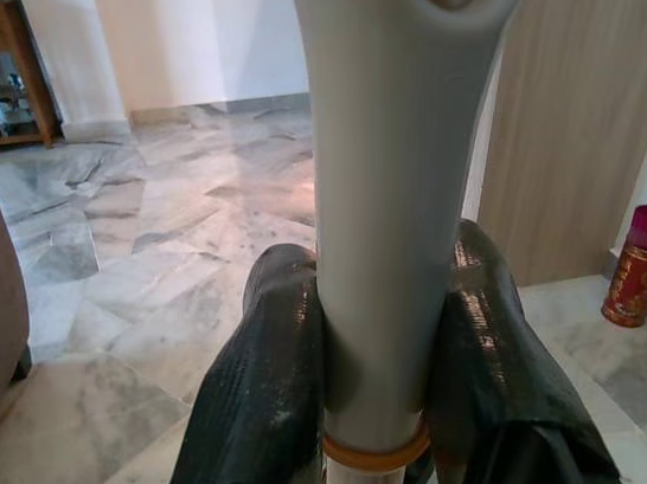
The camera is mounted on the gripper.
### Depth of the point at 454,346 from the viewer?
The distance from the camera to the point at 454,346 is 2.7 inches.

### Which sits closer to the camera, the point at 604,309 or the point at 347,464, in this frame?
Comparing the point at 604,309 with the point at 347,464, the nearer to the camera is the point at 347,464.

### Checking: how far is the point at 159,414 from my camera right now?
Seen from the camera, the point at 159,414 lies at a depth of 39.3 inches.

